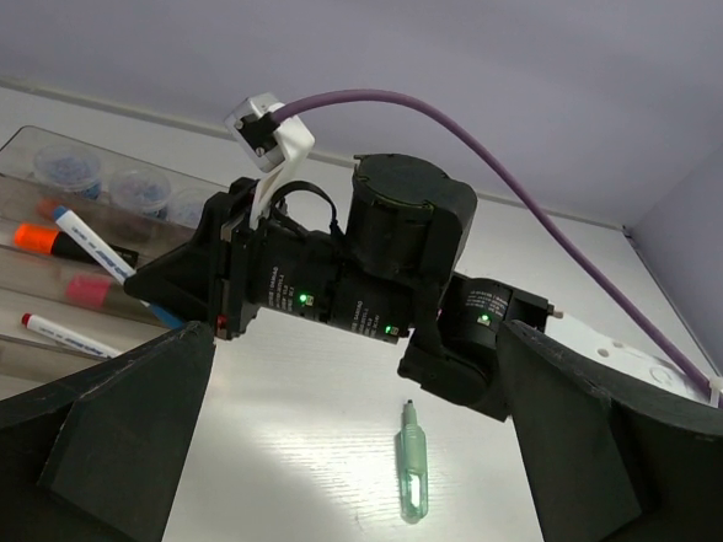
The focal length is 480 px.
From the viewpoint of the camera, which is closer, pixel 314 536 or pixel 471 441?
pixel 314 536

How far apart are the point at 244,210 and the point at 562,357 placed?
0.239m

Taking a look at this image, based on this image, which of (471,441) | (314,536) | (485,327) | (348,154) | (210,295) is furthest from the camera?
(348,154)

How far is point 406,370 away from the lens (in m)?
0.301

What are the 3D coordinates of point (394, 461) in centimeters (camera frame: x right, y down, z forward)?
(3.2, 18.5, 46.3)

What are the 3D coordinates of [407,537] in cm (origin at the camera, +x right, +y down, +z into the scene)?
(4.1, 23.7, 42.0)

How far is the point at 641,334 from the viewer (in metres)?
0.762

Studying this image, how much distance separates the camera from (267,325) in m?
0.509

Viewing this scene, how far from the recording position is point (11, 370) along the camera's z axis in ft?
1.266

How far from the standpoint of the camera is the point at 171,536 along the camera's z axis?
35.7 centimetres

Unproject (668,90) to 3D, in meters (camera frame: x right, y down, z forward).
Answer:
(0.507, -0.298, 0.779)

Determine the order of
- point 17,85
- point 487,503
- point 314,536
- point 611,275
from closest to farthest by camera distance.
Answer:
point 314,536 → point 487,503 → point 17,85 → point 611,275

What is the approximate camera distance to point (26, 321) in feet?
1.366

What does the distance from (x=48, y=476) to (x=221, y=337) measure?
0.259 metres

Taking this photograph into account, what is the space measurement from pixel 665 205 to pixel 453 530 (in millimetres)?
857

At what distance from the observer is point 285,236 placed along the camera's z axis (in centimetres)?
30.6

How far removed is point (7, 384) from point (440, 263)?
354 mm

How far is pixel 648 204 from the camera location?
986 mm

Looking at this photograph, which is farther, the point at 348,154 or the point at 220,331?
the point at 348,154

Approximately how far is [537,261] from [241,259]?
0.609m

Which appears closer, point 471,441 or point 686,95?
point 471,441

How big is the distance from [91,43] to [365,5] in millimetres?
351

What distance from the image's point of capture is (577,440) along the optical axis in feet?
0.301
